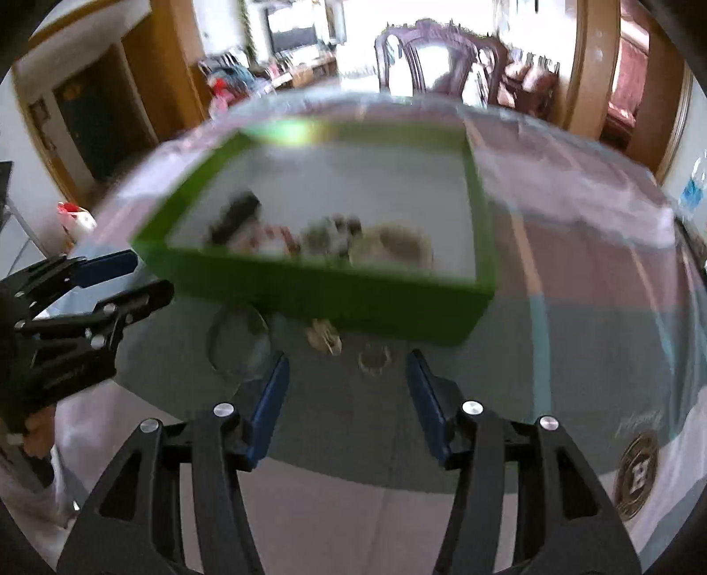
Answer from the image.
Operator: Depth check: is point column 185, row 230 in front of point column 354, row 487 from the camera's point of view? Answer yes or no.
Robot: no
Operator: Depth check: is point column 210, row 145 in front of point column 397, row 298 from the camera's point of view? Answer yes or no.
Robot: no
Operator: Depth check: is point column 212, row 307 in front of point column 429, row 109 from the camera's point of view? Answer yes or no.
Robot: yes
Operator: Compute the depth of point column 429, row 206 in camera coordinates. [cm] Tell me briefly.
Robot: Depth: 25.9 cm.
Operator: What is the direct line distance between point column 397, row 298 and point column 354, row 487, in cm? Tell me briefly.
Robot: Roughly 11.7 cm in a straight line.
